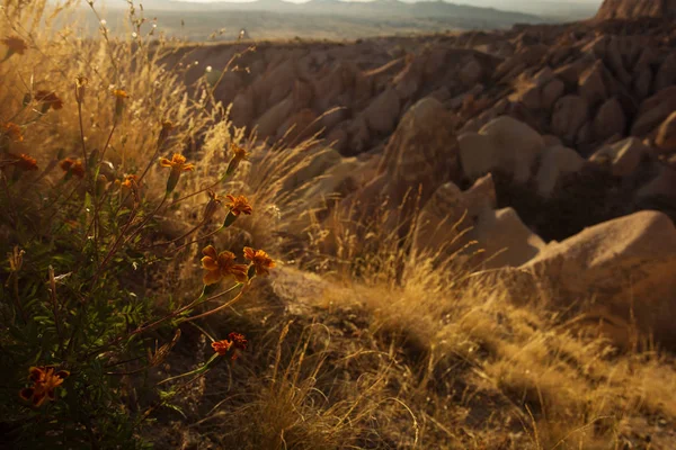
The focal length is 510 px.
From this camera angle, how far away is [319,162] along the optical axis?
1327 cm

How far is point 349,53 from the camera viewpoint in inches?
1485

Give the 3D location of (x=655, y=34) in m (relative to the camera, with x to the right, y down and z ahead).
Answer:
(18.46, -11.12, 29.61)

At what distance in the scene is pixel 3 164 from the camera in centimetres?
132

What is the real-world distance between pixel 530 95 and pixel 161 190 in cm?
2267

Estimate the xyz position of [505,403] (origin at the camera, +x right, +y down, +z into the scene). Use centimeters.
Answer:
(83, 88, 251)

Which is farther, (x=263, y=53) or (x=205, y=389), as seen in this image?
(x=263, y=53)

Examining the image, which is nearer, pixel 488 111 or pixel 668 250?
pixel 668 250

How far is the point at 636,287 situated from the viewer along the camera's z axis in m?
5.30

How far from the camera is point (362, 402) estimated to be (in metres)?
1.88

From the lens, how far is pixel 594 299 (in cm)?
526

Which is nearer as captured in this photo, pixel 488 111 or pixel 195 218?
pixel 195 218

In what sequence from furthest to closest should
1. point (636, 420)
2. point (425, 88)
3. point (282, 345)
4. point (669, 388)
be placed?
point (425, 88) → point (669, 388) → point (636, 420) → point (282, 345)

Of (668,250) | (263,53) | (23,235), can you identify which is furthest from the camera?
(263,53)

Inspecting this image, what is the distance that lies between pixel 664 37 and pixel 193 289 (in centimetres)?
3289

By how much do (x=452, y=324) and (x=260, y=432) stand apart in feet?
4.78

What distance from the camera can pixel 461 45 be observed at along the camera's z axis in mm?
39719

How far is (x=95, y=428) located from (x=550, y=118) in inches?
931

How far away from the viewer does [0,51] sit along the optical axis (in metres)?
2.59

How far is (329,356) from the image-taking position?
85.7 inches

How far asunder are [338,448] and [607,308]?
4.79m

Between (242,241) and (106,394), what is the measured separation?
4.80 feet

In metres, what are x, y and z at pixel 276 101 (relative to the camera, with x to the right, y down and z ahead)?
(-3.58, -7.20, 29.67)
